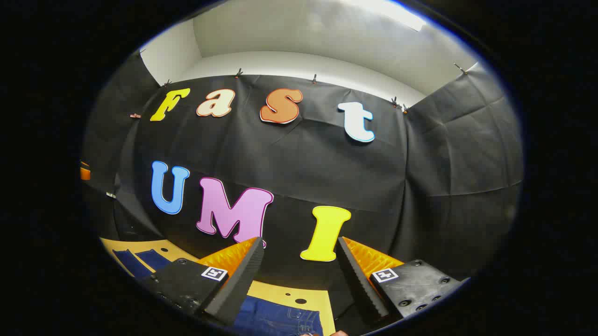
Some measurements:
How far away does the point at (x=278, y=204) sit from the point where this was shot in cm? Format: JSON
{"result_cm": 60.9}
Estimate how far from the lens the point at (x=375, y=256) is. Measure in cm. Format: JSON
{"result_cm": 8.6}
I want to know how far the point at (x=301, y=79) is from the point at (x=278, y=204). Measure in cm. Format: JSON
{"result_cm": 87.6}
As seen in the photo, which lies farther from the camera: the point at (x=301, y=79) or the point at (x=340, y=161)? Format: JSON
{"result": "point at (x=301, y=79)"}
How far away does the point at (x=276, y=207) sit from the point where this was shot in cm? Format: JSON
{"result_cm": 60.6}
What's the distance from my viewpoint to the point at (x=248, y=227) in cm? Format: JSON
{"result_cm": 58.7}
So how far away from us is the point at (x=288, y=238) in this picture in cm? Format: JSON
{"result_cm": 57.3}
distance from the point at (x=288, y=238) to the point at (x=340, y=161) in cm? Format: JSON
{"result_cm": 44.2}
